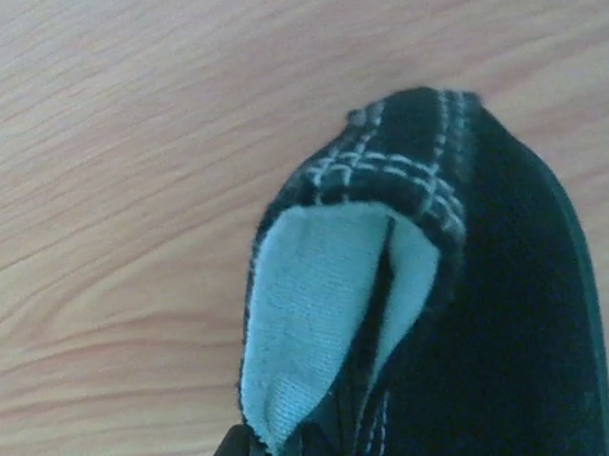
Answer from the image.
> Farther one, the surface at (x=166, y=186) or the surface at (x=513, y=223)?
The surface at (x=166, y=186).
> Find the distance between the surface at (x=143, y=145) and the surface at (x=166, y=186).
1.3 centimetres.
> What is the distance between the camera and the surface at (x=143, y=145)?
14.1 centimetres.
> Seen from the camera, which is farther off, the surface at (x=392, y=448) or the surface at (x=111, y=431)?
The surface at (x=111, y=431).
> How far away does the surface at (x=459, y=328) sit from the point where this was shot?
11.5 centimetres.
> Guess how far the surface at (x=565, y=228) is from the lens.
11.8 centimetres.
